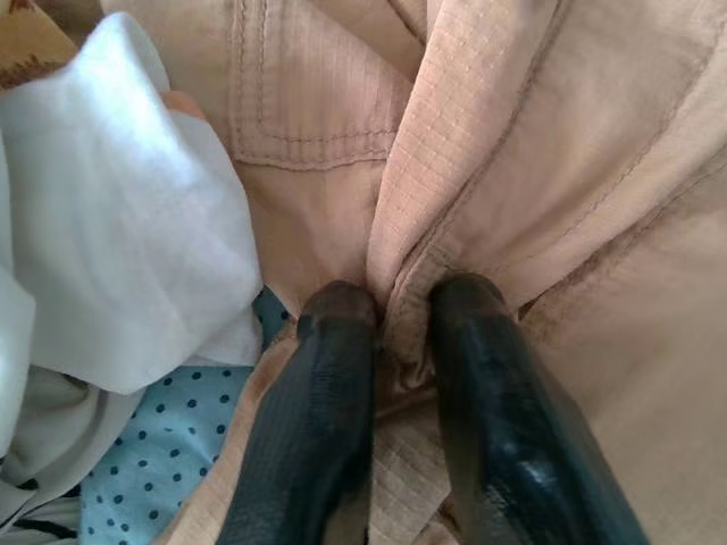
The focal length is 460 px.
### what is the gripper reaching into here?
it's reaching into a pile of crumpled clothes and fabric.

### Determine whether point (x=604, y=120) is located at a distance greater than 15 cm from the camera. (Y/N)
N

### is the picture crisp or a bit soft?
a bit soft and grainy

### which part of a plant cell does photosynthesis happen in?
the chloroplasts

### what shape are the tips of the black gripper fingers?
rounded

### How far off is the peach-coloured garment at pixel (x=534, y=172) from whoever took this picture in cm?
8.8 cm

